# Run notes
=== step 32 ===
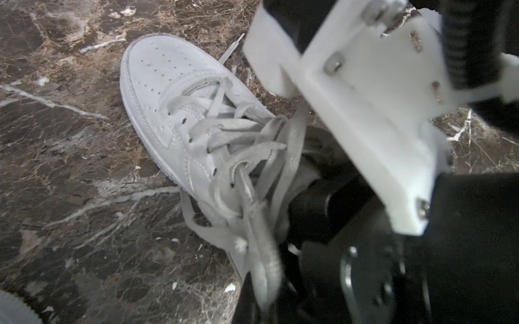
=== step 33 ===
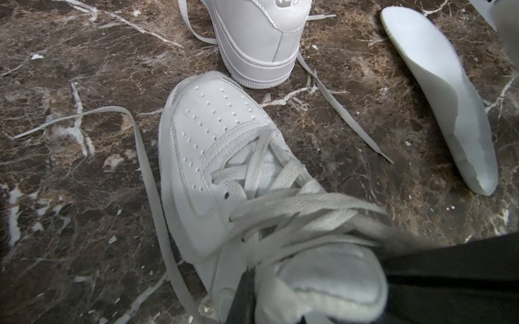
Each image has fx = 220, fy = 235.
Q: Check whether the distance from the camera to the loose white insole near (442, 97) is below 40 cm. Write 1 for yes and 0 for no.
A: 1
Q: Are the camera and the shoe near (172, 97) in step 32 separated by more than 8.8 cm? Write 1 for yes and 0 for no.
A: 1
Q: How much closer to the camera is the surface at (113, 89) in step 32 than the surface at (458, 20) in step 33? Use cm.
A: 16.3 cm
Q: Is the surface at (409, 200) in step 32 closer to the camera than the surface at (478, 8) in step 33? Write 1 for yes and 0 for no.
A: 1
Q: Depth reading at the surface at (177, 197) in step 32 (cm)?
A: ~18.2 cm
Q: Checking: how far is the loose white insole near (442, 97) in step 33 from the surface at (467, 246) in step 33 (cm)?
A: ~25.1 cm
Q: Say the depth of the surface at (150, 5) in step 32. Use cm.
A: ~24.5 cm
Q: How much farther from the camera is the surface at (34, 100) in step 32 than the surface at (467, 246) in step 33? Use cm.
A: 11.4 cm
